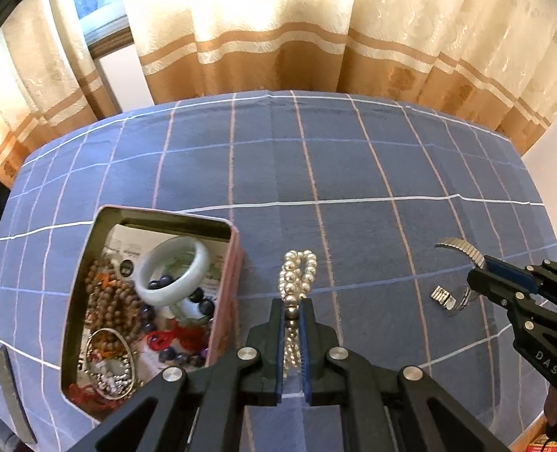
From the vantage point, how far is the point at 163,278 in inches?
7.24

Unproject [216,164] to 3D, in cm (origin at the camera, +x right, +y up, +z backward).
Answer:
(-7.2, 7.2, -27.1)

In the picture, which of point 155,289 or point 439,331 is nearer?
point 155,289

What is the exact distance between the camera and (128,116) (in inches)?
12.34

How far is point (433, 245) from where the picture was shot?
23.0 cm

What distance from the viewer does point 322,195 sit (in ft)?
0.837

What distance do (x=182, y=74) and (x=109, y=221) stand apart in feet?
1.892

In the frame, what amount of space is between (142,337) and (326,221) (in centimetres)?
21.5

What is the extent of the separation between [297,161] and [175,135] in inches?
6.71

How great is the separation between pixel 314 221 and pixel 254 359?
0.181m

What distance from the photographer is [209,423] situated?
0.044 metres

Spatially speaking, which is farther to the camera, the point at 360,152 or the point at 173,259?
the point at 360,152

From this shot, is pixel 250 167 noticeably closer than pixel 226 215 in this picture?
No

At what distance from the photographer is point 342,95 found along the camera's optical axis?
1.098 ft

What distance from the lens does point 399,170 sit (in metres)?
0.275

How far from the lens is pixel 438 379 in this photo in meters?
0.166

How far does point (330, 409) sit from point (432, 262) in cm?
18.2

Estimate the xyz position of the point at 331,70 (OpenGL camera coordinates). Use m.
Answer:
(0.145, 0.448, -0.578)

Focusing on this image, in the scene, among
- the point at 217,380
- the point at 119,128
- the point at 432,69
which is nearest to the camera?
the point at 217,380

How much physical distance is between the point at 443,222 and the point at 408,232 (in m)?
0.060

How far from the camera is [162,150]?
0.921 ft

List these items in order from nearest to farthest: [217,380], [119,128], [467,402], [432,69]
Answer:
1. [217,380]
2. [467,402]
3. [119,128]
4. [432,69]

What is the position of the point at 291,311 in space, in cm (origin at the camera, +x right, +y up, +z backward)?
(0.6, -4.1, -11.3)
